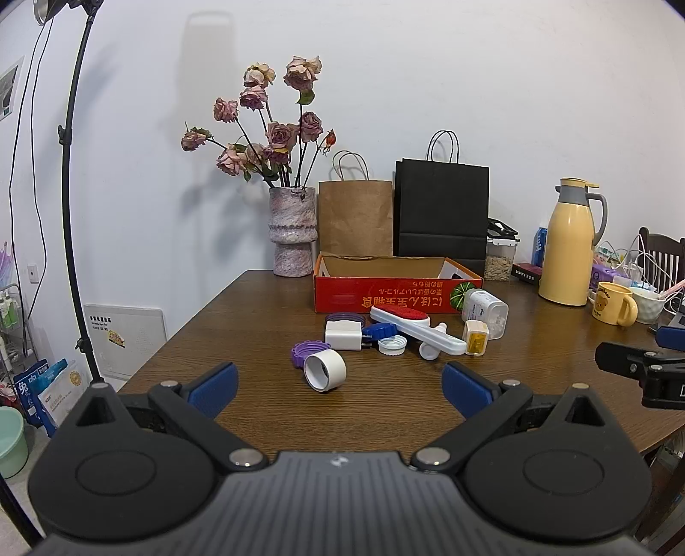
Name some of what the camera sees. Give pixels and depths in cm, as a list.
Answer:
- white tape roll [326, 370]: 36.3 cm
- small dropper bottle [430, 353]: 41.4 cm
- table [266, 308]: 60.7 cm
- red box [398, 289]: 57.5 cm

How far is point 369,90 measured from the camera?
80.8cm

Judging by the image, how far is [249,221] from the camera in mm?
918

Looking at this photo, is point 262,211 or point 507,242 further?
point 262,211

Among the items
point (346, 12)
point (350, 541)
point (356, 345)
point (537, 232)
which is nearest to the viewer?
point (350, 541)

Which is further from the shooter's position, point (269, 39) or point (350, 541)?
point (269, 39)

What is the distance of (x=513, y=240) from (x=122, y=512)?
0.955 m

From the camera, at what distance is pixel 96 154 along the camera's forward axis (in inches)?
32.96

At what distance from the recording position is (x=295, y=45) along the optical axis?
0.764 meters

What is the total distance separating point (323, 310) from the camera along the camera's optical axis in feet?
1.929

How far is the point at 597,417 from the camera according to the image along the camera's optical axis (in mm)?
65

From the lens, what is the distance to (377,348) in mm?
451

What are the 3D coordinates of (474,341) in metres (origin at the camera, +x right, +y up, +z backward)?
(0.190, -0.079, -0.421)

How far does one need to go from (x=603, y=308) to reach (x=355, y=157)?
0.760 metres

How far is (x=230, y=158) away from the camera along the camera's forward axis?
657 millimetres

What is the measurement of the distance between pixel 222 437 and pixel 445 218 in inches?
32.49

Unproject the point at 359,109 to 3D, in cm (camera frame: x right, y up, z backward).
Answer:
(5.4, 51.2, -82.6)

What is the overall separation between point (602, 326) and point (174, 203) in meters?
1.209
